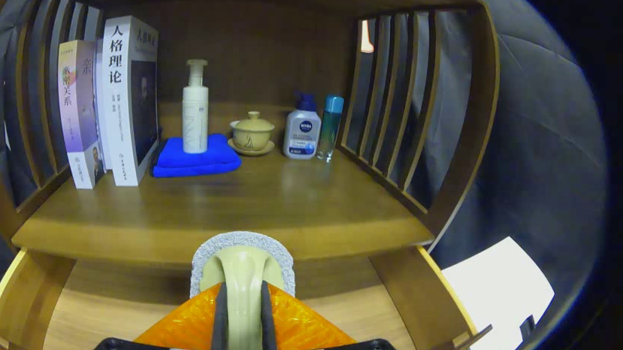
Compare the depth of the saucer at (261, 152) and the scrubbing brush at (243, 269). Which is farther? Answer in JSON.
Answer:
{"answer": "saucer"}
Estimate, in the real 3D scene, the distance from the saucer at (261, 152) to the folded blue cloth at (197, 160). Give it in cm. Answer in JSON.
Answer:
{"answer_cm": 12.9}
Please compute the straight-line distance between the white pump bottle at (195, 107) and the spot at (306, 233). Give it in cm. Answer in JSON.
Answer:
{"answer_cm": 27.7}
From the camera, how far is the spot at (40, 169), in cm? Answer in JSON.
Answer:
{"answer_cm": 17.2}
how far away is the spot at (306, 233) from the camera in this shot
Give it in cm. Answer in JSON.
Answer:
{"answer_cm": 26.3}
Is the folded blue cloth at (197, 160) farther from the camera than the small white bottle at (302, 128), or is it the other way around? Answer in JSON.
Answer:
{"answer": "small white bottle"}
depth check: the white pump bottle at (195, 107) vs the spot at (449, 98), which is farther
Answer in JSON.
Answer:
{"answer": "white pump bottle at (195, 107)"}
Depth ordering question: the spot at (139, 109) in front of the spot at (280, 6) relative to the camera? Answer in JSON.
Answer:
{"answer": true}
